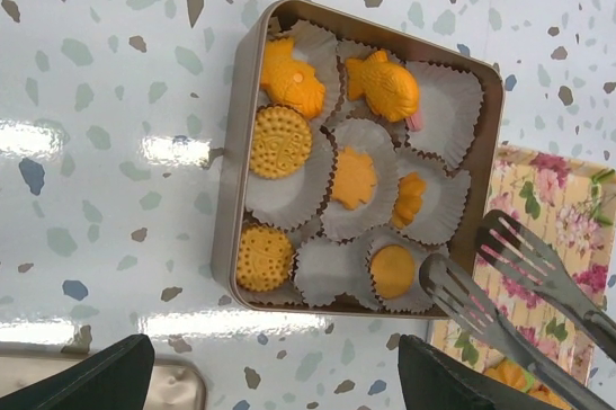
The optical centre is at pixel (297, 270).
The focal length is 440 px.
Could you estimate how far the paper cup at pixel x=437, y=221 is from the gripper's fingertips in each direction? Please give signed x, y, z in cm, where the axes are x right, y down, z forward. -> (11.9, -6.3, 20.0)
Give me the position of the orange cookie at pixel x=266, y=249, taking the gripper's closed fingertip point as the reference, in cm along the camera axes (x right, y down, z forward). -> (-1.4, -3.9, 15.9)
